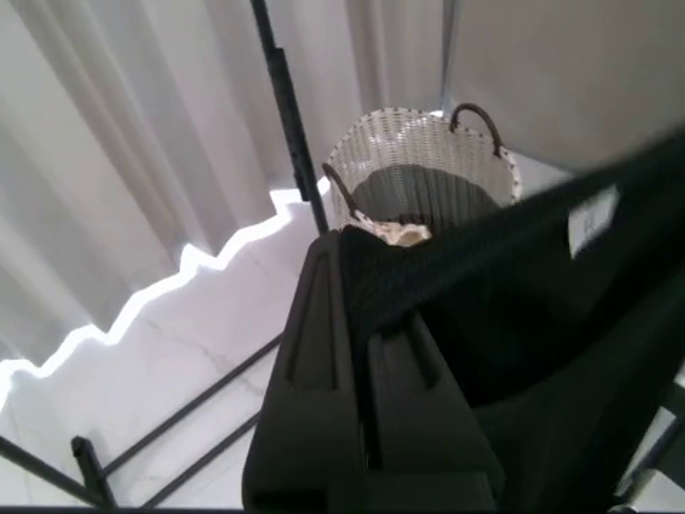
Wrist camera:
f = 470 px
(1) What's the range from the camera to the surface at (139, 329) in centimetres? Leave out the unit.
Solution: 130
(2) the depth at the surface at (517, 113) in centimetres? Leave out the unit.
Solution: 163
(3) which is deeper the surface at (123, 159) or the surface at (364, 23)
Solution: surface at (364, 23)
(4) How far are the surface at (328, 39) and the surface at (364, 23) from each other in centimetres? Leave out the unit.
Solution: 13
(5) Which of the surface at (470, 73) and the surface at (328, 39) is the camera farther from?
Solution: surface at (470, 73)
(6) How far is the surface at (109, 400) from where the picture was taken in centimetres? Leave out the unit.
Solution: 117
